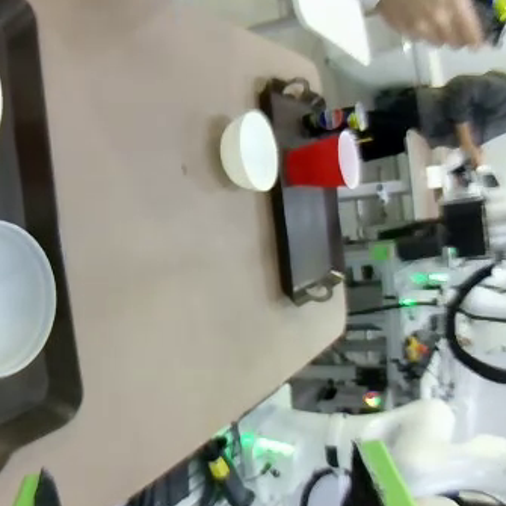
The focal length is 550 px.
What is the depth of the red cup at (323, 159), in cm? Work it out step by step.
True size ≈ 12.9 cm
Opposite edges: (287, 159), (360, 159)
Size in pixels = 360 - 287 = 73 px
Depth = focal length × true size / size in pixels = 550 × 12.9 / 73 = 97.2 cm
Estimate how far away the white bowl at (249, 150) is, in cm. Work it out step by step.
True size ≈ 10.8 cm
Opposite edges: (249, 112), (249, 189)
Size in pixels = 189 - 112 = 77 px
Depth = focal length × true size / size in pixels = 550 × 10.8 / 77 = 77.1 cm
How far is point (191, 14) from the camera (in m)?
0.718
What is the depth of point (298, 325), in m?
0.966
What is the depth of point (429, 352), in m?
2.722
